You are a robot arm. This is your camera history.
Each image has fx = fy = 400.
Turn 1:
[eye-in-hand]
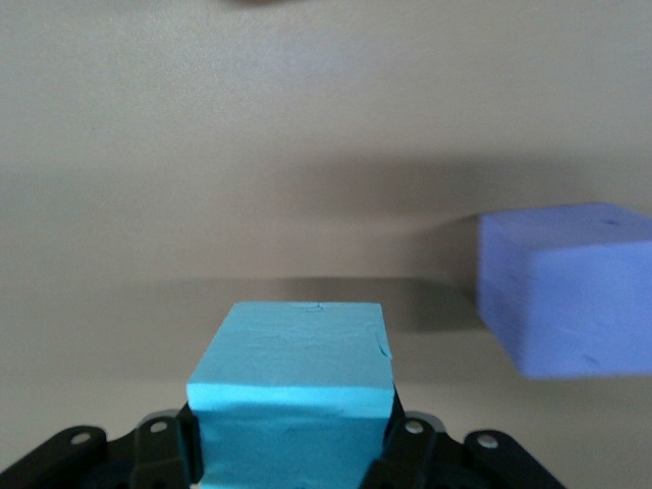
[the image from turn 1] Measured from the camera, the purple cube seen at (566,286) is 158 millimetres away.
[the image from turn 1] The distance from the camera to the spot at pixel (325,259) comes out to 226 millimetres.
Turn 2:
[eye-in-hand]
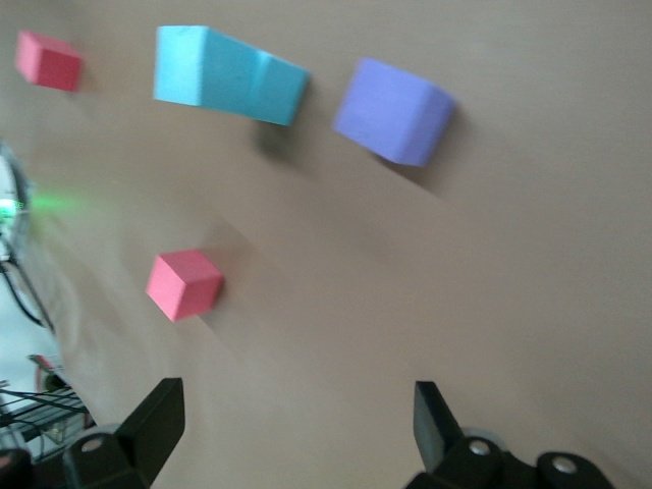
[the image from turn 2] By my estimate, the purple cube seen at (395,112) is 289 millimetres from the camera.
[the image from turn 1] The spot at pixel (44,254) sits 238 millimetres from the camera.
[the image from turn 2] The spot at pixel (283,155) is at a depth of 428 millimetres.
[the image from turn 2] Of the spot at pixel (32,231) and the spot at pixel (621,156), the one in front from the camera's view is the spot at pixel (621,156).
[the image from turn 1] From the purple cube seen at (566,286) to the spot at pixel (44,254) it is 281 millimetres.
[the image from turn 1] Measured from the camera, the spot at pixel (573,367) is 169 millimetres away.
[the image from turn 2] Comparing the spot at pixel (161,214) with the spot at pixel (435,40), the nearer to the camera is the spot at pixel (435,40).
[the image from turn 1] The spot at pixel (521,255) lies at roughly 164 millimetres from the camera.
